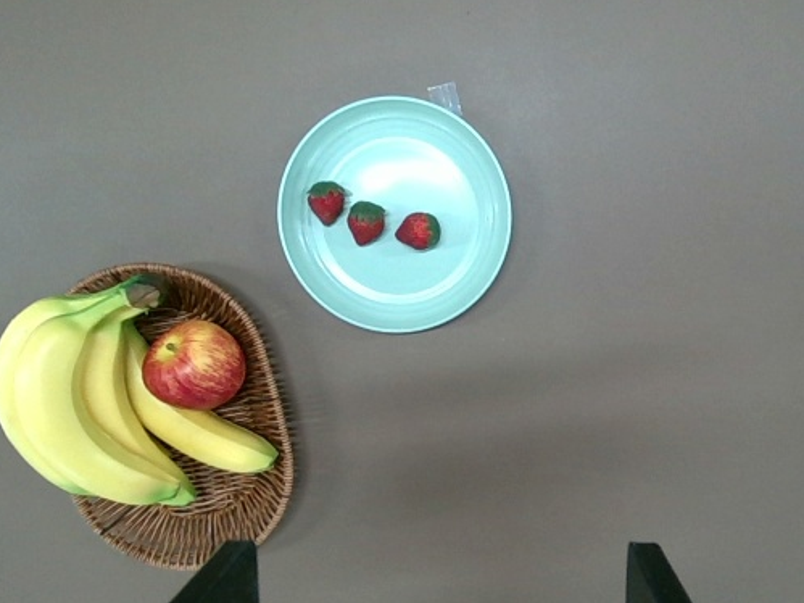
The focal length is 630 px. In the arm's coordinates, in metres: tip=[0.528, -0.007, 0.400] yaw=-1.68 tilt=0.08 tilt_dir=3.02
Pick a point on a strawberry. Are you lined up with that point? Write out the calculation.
Strawberry: at (419, 231)
Spot straight below the gripper: (472, 313)
Offset right in the picture ≈ -0.041 m
Offset up in the picture ≈ 0.075 m
Picture right, in the arm's axes = (cos(yaw), sin(yaw)) = (cos(-1.68), sin(-1.68)) = (-0.109, -0.994)
Picture up, in the arm's axes = (-sin(yaw), cos(yaw)) = (0.994, -0.109)
Move = offset right × picture right + offset up × picture up = -0.041 × (-0.109, -0.994) + 0.075 × (0.994, -0.109) = (0.079, 0.033) m
New position = tip + move = (0.528, -0.007) + (0.079, 0.033) = (0.607, 0.026) m
Length of the move = √(0.079² + 0.033²) = 0.086 m
Lined up (within 0.02 m)? 0.086 ≥ 0.02, so no
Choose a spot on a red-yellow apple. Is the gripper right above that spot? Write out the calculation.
Red-yellow apple: at (194, 368)
Spot straight below the gripper: (472, 313)
Offset right in the picture ≈ -0.223 m
Offset up in the picture ≈ -0.028 m
Picture right, in the arm's axes = (cos(yaw), sin(yaw)) = (cos(-1.68), sin(-1.68)) = (-0.109, -0.994)
Picture up, in the arm's axes = (-sin(yaw), cos(yaw)) = (0.994, -0.109)
Move = offset right × picture right + offset up × picture up = -0.223 × (-0.109, -0.994) + (-0.028) × (0.994, -0.109) = (-0.004, 0.225) m
New position = tip + move = (0.528, -0.007) + (-0.004, 0.225) = (0.524, 0.218) m
Length of the move = √((-0.004)² + 0.225²) = 0.225 m
Lined up (within 0.02 m)? 0.225 ≥ 0.02, so no
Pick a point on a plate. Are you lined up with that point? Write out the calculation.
Plate: at (405, 155)
Spot straight below the gripper: (472, 313)
Offset right in the picture ≈ -0.055 m
Offset up in the picture ≈ 0.140 m
Picture right, in the arm's axes = (cos(yaw), sin(yaw)) = (cos(-1.68), sin(-1.68)) = (-0.109, -0.994)
Picture up, in the arm's axes = (-sin(yaw), cos(yaw)) = (0.994, -0.109)
Move = offset right × picture right + offset up × picture up = -0.055 × (-0.109, -0.994) + 0.140 × (0.994, -0.109) = (0.145, 0.039) m
New position = tip + move = (0.528, -0.007) + (0.145, 0.039) = (0.673, 0.032) m
Length of the move = √(0.145² + 0.039²) = 0.150 m
Lined up (within 0.02 m)? 0.150 ≥ 0.02, so no
